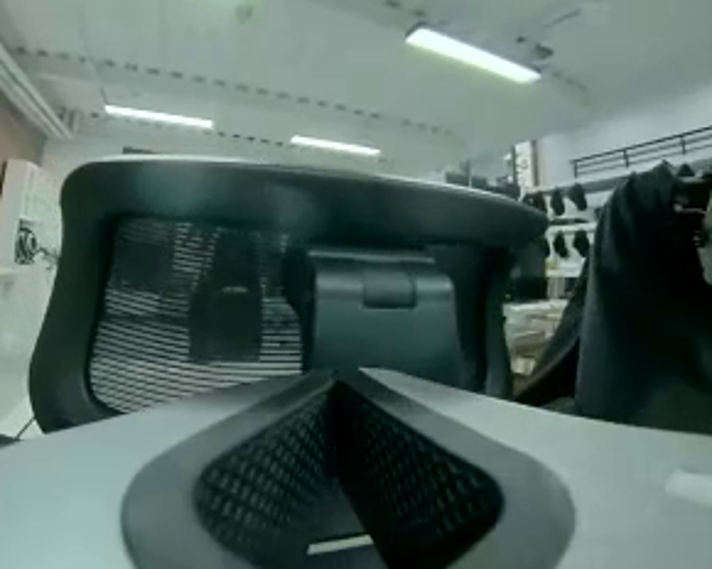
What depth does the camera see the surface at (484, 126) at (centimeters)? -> approx. 437.8 cm
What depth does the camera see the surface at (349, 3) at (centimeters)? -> approx. 202.2 cm
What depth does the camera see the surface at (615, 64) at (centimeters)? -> approx. 270.3 cm
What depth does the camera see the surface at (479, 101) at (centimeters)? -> approx. 381.0 cm
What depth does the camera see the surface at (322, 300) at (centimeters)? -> approx. 13.5 cm
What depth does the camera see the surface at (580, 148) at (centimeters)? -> approx. 473.0 cm
